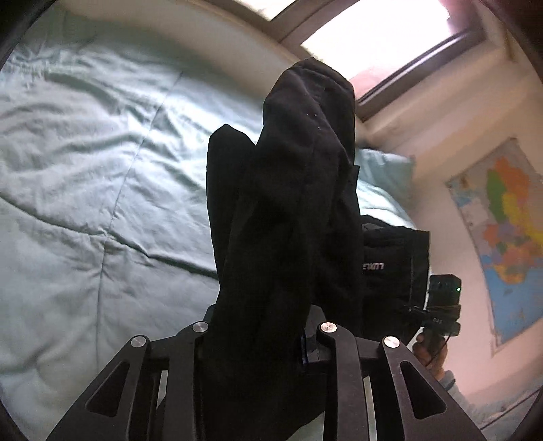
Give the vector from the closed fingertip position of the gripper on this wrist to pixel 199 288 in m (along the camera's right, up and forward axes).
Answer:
(-0.101, -0.049, 0.154)

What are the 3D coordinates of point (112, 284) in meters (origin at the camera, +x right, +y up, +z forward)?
(-0.191, -0.065, 0.198)

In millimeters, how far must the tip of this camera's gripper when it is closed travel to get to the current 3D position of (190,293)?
187

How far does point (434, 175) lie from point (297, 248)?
1216 mm

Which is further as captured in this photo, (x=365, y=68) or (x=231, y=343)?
(x=365, y=68)

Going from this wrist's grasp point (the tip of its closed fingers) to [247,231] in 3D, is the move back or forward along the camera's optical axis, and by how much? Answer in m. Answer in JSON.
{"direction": "back", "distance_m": 0.048}

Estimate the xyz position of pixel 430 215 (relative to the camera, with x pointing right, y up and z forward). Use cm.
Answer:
(84.1, 8.2, 85.0)

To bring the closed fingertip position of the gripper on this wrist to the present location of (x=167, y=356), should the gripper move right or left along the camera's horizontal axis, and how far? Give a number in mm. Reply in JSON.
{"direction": "left", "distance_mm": 36}

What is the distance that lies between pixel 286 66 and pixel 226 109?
298mm

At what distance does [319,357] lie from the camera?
6.4 cm

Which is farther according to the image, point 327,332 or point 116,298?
point 116,298

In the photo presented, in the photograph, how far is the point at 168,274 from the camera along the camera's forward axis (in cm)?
26.1

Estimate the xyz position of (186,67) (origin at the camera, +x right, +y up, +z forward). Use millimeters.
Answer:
(-246, 491, 451)

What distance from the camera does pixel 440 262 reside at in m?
0.764

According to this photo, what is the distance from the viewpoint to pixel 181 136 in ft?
1.234

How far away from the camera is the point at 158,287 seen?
0.243 m

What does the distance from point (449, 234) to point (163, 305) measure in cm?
115.2

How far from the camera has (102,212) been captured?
21.8 cm

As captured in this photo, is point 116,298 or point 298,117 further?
point 116,298

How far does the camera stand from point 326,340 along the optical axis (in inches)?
2.76

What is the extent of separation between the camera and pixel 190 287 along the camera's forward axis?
0.277m

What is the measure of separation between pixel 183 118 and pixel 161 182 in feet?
0.635

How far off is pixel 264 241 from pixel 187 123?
1.452 feet

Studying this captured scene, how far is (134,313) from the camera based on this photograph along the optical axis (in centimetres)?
20.2

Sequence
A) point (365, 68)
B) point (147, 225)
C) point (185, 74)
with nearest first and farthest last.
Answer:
point (147, 225), point (185, 74), point (365, 68)

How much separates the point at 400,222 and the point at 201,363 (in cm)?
94.1

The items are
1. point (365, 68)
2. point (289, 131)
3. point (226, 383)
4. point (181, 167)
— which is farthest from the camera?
point (365, 68)
